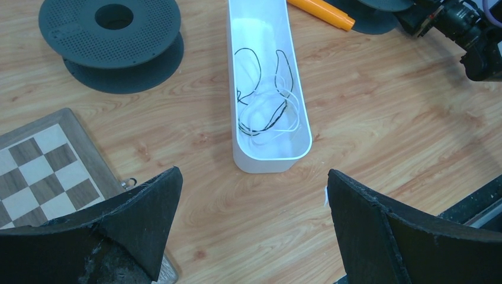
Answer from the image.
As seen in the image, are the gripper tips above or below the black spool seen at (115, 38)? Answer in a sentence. In the image, the gripper tips are below the black spool seen at (115, 38).
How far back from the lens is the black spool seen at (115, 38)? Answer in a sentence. Measured from the camera, the black spool seen at (115, 38) is 37.5 cm away.
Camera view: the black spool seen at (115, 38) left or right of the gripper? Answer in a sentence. For alignment with the black spool seen at (115, 38), the direction of travel is left.
